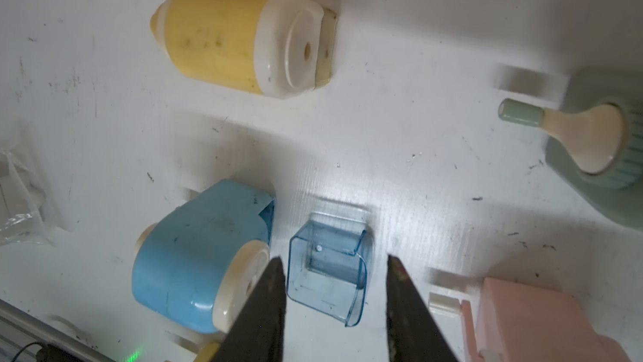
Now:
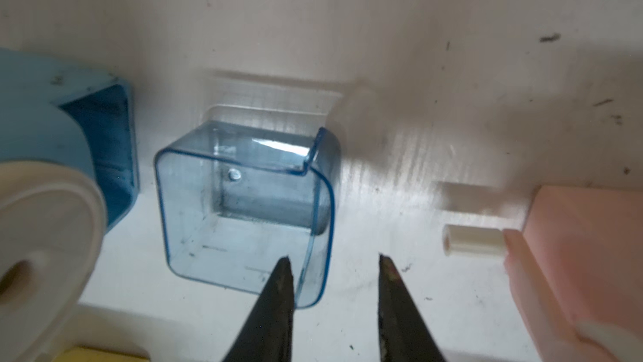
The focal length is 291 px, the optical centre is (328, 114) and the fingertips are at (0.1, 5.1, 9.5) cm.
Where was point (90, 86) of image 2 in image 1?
[264, 204]
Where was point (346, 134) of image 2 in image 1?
[376, 234]
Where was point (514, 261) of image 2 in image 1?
[462, 319]
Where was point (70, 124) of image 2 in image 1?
[263, 222]
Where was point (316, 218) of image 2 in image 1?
[359, 278]
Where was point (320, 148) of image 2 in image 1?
[363, 241]
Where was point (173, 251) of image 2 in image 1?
[289, 286]
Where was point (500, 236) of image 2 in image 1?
[458, 303]
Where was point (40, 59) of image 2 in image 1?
[243, 186]
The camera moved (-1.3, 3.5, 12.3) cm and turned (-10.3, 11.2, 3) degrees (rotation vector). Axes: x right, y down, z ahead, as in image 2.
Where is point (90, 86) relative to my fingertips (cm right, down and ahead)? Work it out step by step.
Match in image 1: (264, 204)
Lens distortion: small
Without the rotation = (264, 204) rotated by (10.3, -11.2, -3) degrees = (208, 158)
Disparity in x = 208 - 90 = 118 px
Pixels from centre = 208 - 328 = -120 px
Depth = (focal length * move right - pixels from centre * move ahead) / disparity = (291 * (-1.3) - (-120) * 12.3) / 118 = (-378.3 - (-1476)) / 118 = 1097.7 / 118 = 9.3 cm
Right of the camera = (x - centre x) * depth / focal length = (90 - 328) * 9.3 / 291 = -7.6 cm
Down from the camera = (y - centre y) * depth / focal length = (86 - 114) * 9.3 / 291 = -0.9 cm
Offset = (right, down, depth) - fingertips = (-7.6, -0.9, 9.3) - (0.1, 5.1, 9.5) = (-7.7, -6.0, -0.2) cm
Would the fingertips close on that exact spot? no
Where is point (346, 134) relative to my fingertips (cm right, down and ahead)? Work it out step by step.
Match in image 1: (376, 234)
Lens distortion: small, but non-square pixels can throw off triangulation
Depth by eye ~ 11.3 cm
Right of the camera = (x - centre x) * depth / focal length = (346 - 328) * 11.3 / 291 = 0.7 cm
Down from the camera = (y - centre y) * depth / focal length = (134 - 114) * 11.3 / 291 = 0.8 cm
Offset = (right, down, depth) - fingertips = (0.7, 0.8, 11.3) - (0.1, 5.1, 9.5) = (0.6, -4.3, 1.8) cm
Would the fingertips close on that exact spot? no
